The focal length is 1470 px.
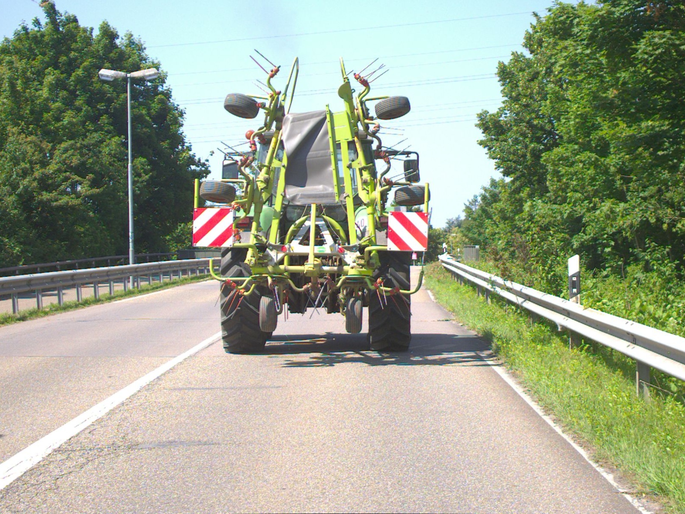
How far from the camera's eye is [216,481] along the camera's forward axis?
8.81 metres

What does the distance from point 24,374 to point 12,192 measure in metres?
35.0

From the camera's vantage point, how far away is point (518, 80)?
152ft

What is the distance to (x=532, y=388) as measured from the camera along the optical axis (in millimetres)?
13896

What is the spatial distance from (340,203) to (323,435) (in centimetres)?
464

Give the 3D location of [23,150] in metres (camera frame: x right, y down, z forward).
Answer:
(-10.79, -3.59, 49.60)

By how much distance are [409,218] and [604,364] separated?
2474mm

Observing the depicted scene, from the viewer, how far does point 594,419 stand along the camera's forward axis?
1068cm

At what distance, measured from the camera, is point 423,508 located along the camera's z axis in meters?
8.00

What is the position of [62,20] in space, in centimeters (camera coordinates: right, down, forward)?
(-1243, -1040, 6506)

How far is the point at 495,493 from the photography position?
850 centimetres

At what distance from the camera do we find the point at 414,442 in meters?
10.4

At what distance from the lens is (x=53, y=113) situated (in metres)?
56.8

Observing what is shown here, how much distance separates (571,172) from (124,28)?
35.5 m

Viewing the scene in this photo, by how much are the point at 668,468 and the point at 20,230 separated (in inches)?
1661

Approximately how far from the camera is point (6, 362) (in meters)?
17.2

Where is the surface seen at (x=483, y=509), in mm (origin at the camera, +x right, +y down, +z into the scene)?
(777, 1377, 8049)

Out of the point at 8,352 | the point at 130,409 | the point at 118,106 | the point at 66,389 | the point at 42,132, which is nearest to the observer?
the point at 130,409

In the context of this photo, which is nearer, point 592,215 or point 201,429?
point 201,429

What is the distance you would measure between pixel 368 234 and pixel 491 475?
7110 mm

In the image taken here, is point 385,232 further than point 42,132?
No

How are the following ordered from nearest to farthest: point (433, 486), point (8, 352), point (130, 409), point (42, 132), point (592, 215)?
1. point (433, 486)
2. point (130, 409)
3. point (8, 352)
4. point (592, 215)
5. point (42, 132)

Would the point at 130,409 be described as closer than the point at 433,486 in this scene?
No
